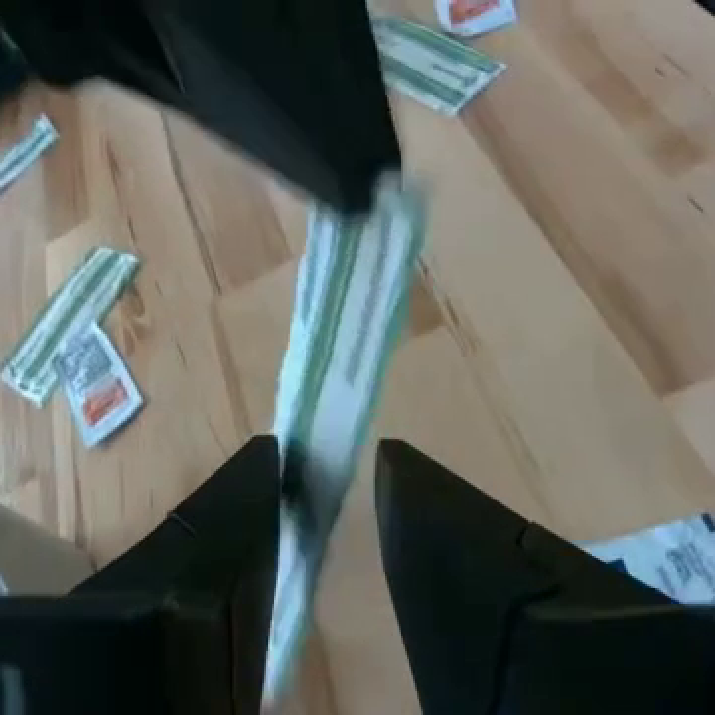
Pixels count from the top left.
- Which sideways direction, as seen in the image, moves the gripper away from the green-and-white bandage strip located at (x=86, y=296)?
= right
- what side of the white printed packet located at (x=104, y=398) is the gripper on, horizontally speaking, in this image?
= right
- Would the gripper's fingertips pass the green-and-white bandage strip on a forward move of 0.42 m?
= Yes
